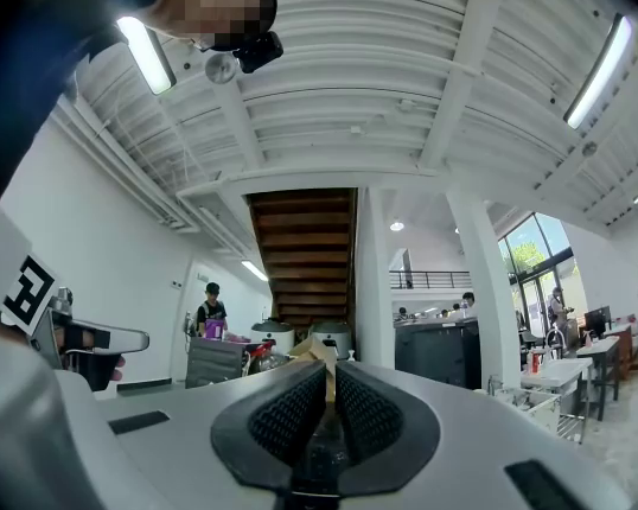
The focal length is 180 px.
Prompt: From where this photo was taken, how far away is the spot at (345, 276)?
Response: 254.9cm

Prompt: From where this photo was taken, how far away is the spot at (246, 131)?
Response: 133.5cm

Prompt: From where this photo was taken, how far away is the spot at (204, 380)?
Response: 102.5cm

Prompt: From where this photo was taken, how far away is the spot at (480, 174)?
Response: 148.0cm

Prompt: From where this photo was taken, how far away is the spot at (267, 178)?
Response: 168.8cm

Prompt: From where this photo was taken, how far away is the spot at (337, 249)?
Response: 243.6cm

